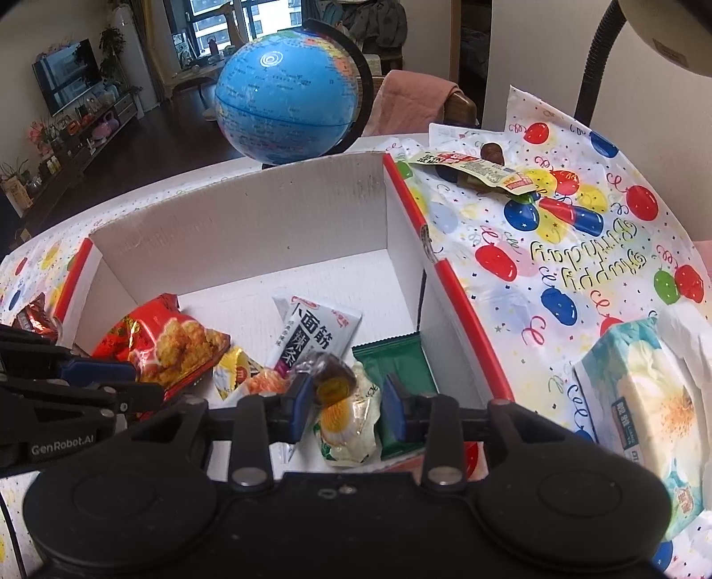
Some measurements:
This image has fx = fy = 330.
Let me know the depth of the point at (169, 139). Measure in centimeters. 246.8 cm.
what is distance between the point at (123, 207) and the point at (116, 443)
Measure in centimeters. 55.3 cm.
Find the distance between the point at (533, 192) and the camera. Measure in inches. 13.7 in.
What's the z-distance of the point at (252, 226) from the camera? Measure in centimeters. 27.9 cm.
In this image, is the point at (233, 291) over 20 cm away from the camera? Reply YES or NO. YES.
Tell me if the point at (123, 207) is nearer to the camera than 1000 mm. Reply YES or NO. YES.
